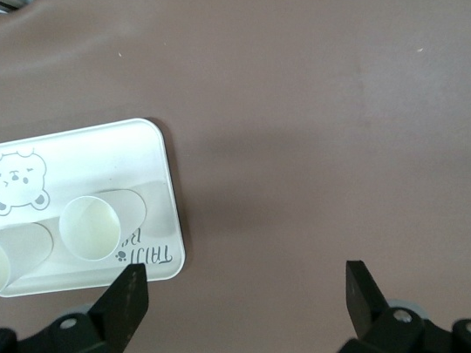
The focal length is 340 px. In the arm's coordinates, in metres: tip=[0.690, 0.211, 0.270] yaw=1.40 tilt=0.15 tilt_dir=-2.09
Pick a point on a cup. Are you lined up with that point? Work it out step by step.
Cup: pixel (89, 227)
Where the gripper would land: (289, 178)
Error right in the picture ~ -0.244 m
Error up in the picture ~ -0.054 m
Picture right, in the arm's axes = (cos(yaw), sin(yaw)) = (cos(1.40), sin(1.40)) = (0.170, 0.985)
Picture up, in the arm's axes = (-sin(yaw), cos(yaw)) = (-0.985, 0.170)
Move = error right * picture right + error up * picture up = -0.244 * (0.170, 0.985) + (-0.054) * (-0.985, 0.170) = (0.012, -0.250) m
Goal = tip + move = (0.690, 0.211) + (0.012, -0.250) = (0.702, -0.039) m
Length of the move = sqrt(0.012**2 + (-0.250)**2) = 0.250 m
Lined up (within 0.02 m)? 0.250 >= 0.02, so no
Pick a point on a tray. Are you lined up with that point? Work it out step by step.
Tray: pixel (154, 153)
Where the gripper would land: (289, 178)
Error right in the picture ~ -0.178 m
Error up in the picture ~ 0.032 m
Picture right, in the arm's axes = (cos(yaw), sin(yaw)) = (cos(1.40), sin(1.40)) = (0.170, 0.985)
Picture up, in the arm's axes = (-sin(yaw), cos(yaw)) = (-0.985, 0.170)
Move = error right * picture right + error up * picture up = -0.178 * (0.170, 0.985) + 0.032 * (-0.985, 0.170) = (-0.062, -0.170) m
Goal = tip + move = (0.690, 0.211) + (-0.062, -0.170) = (0.628, 0.041) m
Length of the move = sqrt((-0.062)**2 + (-0.170)**2) = 0.181 m
Lined up (within 0.02 m)? 0.181 >= 0.02, so no
